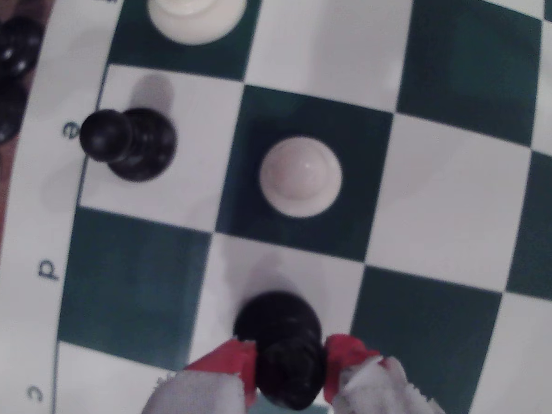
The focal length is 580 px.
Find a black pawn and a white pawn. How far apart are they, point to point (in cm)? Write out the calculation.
Black pawn: pixel (132, 141), depth ≈ 11.5 cm
White pawn: pixel (299, 176), depth ≈ 12.8 cm
Offset across the image ≈ 3.6 cm
Depth offset = 12.8 - 11.5 = 1.3 cm
Total distance = √(offset across the image² + depth offset²) = √(3.6² + 1.3²) = 3.8 cm
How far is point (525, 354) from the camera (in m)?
0.134
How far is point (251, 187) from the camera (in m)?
0.137
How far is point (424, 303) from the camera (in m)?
0.136
